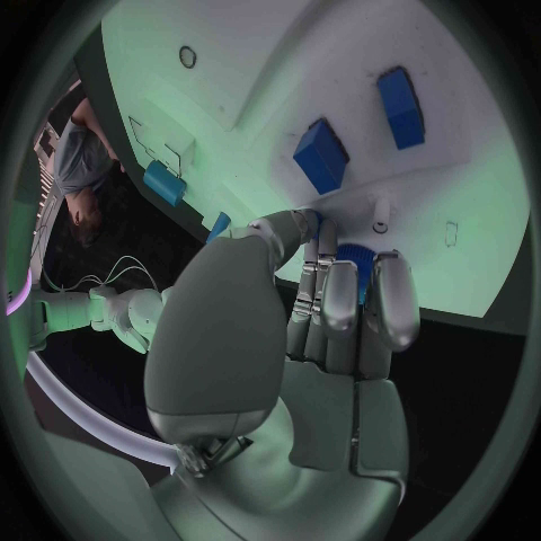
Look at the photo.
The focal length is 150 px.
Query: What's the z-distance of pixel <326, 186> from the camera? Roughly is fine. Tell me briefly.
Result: 0.06 metres.
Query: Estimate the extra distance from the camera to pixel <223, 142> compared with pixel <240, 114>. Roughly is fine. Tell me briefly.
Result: Just about 0.03 metres.
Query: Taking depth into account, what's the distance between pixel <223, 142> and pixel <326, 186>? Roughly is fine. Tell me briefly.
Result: Approximately 0.09 metres.
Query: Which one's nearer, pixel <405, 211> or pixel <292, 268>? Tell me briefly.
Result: The nearer one is pixel <405, 211>.
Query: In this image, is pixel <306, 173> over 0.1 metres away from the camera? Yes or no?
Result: No.
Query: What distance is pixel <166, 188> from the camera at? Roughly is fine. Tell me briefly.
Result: Estimated at 0.17 metres.
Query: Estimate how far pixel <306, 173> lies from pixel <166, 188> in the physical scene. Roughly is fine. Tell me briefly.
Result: About 0.20 metres apart.
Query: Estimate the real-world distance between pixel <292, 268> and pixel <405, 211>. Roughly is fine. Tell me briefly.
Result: roughly 0.20 metres
